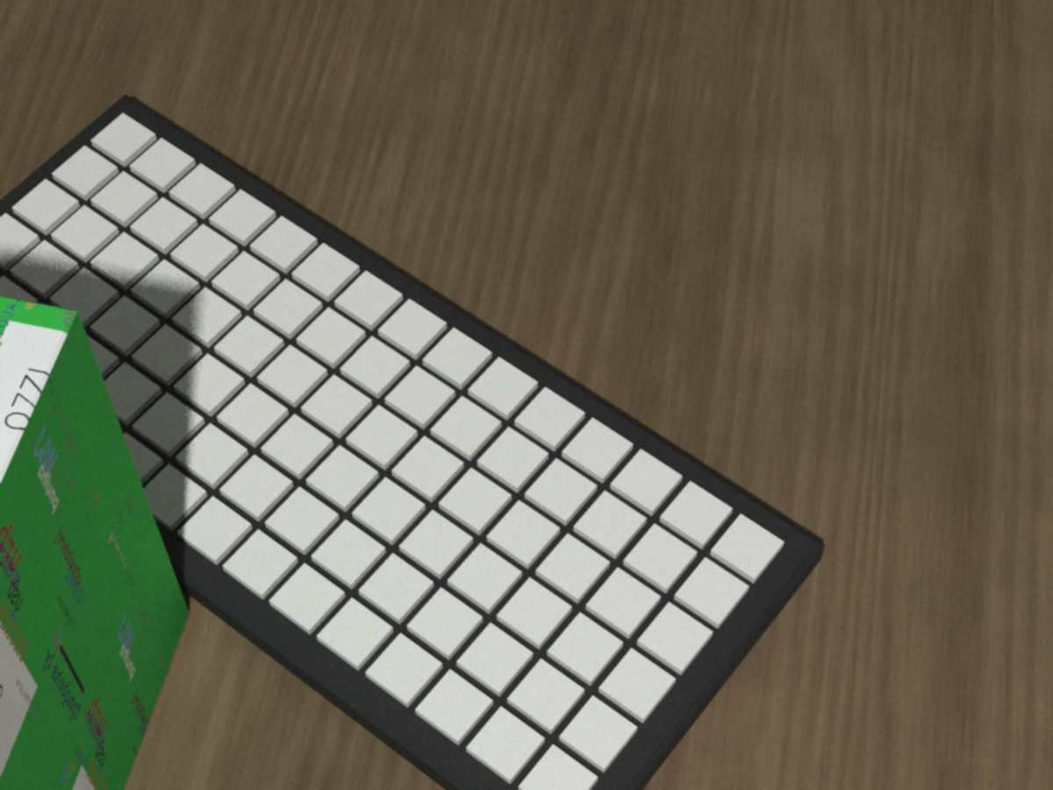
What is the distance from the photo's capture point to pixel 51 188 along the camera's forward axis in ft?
2.091

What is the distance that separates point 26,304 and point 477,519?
0.588ft

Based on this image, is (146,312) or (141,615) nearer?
(141,615)

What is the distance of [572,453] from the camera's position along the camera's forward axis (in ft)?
1.898

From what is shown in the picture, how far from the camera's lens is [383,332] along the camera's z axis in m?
0.604

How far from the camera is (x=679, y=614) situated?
54.8 cm

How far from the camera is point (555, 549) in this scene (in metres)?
0.560

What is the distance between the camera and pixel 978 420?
0.604 metres

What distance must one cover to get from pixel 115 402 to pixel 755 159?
0.243 metres

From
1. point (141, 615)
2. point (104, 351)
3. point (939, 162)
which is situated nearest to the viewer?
point (141, 615)

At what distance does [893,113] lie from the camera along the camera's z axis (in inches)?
26.59

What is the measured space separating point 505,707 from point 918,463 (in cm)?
16.1

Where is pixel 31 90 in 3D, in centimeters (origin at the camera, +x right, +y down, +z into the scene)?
(-18.4, -11.3, 68.4)

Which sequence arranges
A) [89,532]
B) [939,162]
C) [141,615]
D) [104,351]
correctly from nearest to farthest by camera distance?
[89,532], [141,615], [104,351], [939,162]

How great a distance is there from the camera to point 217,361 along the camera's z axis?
59.8 centimetres

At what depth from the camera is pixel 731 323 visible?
0.625m

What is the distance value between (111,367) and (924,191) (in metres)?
0.290

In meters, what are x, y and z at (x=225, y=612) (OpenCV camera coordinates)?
(-0.091, 0.066, 0.555)

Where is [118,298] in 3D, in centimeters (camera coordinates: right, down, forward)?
(-13.6, -3.2, 61.5)

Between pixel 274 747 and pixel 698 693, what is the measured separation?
0.414ft

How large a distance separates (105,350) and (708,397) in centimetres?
19.9

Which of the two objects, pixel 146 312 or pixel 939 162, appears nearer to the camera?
pixel 146 312

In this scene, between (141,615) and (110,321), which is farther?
(110,321)
